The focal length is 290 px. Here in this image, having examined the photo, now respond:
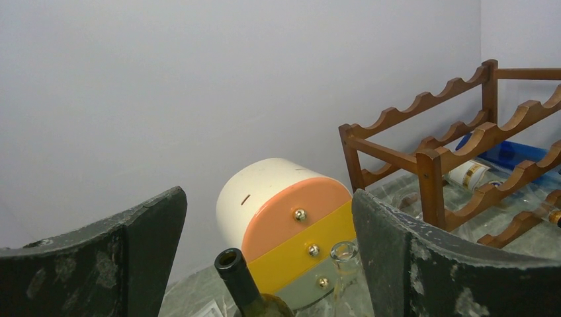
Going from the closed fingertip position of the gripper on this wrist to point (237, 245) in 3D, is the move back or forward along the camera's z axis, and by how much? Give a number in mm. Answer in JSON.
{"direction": "forward", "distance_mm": 309}

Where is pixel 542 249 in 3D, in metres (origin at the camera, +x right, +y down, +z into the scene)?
(0.461, 0.158, 0.497)

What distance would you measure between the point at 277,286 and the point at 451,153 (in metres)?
0.336

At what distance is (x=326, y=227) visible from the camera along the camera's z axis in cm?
48.9

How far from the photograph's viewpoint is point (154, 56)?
56.8 cm

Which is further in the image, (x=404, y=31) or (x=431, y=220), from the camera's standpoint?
(x=404, y=31)

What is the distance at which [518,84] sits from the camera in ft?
2.368

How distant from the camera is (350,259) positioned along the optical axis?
0.933ft

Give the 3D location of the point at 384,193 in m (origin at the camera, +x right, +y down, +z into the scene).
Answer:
(0.284, 0.090, 0.777)

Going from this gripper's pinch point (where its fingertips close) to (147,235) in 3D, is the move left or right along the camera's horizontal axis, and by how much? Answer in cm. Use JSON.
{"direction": "left", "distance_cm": 4.3}

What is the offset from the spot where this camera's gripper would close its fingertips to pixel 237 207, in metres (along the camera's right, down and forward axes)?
(-0.065, 0.063, 0.338)

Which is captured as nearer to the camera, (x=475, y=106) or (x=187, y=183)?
(x=187, y=183)

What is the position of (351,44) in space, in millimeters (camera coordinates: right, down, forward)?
(170, -275, 674)

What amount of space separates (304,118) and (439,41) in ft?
1.359

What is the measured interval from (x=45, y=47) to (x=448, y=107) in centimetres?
96.1

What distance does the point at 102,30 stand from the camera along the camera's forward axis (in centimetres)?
53.1

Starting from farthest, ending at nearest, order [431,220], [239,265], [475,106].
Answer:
[475,106] > [431,220] > [239,265]

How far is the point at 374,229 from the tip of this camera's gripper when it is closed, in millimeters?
58

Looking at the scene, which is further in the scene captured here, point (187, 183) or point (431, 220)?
point (187, 183)

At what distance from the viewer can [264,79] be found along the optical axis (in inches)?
25.29

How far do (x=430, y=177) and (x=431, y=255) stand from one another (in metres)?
0.362

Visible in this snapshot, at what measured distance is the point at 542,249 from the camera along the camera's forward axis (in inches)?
19.61

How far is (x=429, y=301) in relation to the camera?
0.233 ft

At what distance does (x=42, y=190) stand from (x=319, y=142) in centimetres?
61.9

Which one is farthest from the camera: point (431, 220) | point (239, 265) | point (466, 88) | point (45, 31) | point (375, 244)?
point (466, 88)

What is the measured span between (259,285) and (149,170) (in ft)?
1.173

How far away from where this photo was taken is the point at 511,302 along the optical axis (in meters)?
0.050
